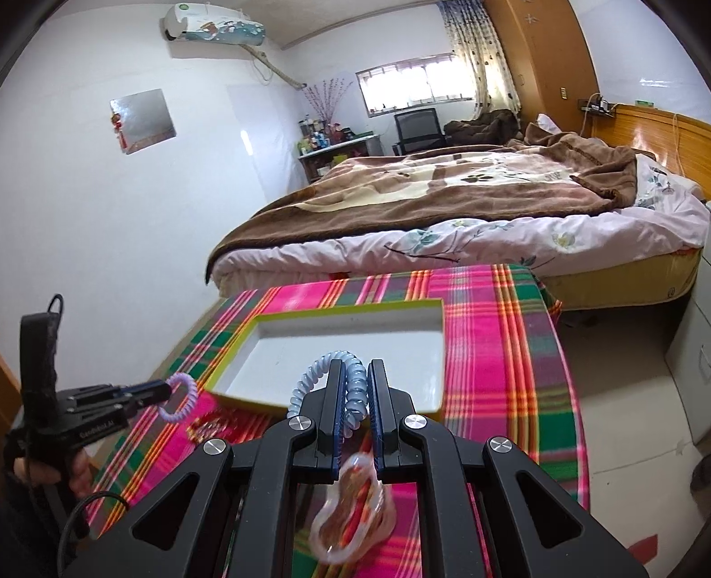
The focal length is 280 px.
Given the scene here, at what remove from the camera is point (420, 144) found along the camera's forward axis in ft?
7.882

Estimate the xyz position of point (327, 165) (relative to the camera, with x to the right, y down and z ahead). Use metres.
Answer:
(-0.282, -1.263, 2.625)

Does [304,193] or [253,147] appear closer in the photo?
[304,193]

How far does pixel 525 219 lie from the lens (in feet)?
1.973

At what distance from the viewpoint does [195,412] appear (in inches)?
12.12

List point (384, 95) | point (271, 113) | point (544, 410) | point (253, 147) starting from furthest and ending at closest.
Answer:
1. point (384, 95)
2. point (271, 113)
3. point (253, 147)
4. point (544, 410)

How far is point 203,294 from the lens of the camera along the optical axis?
60.79 inches

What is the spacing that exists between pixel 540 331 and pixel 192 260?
172.0cm

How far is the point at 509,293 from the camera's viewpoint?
335 millimetres

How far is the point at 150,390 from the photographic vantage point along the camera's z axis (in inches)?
7.45

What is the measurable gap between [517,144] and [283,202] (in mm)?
1636

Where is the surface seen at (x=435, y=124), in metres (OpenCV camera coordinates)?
(0.774, -1.595, 2.250)

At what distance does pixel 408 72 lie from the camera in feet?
7.053

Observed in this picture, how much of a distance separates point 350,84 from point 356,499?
318.0 cm

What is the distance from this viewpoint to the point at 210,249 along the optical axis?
5.267ft

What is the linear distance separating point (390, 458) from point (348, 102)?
3.129m

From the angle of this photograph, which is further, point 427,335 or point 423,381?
point 427,335

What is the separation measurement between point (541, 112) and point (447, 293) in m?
2.072

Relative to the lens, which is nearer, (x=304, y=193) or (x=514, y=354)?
(x=514, y=354)

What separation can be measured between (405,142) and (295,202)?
1.819 m

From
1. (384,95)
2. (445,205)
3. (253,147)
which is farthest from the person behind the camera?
(384,95)

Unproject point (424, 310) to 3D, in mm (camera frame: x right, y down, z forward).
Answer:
(83, 26, 327)

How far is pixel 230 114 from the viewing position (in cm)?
168.2
